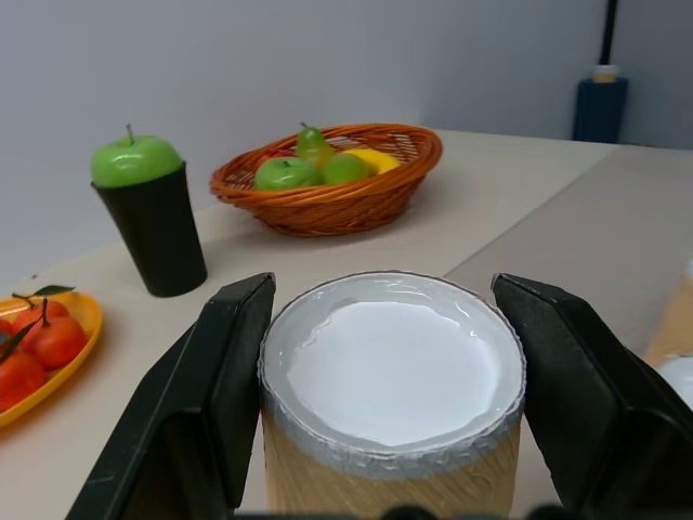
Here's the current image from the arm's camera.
Query: What distance is pixel 225,179 from the camera at?
Result: Approx. 21.0 in.
Query: Distance of pixel 595,493 from the lens?
Result: Approx. 2.6 in.
Query: How far is pixel 399,439 from pixel 551,368?
Result: Approx. 1.2 in.
Query: So how far away from us is pixel 552,354 in this picture?
Result: Approx. 3.0 in.
Query: Can you tell me which is farther away, pixel 249,207 or pixel 399,439?
Result: Pixel 249,207.
Query: Give me the depth of pixel 306,231.
Result: Approx. 18.5 in.
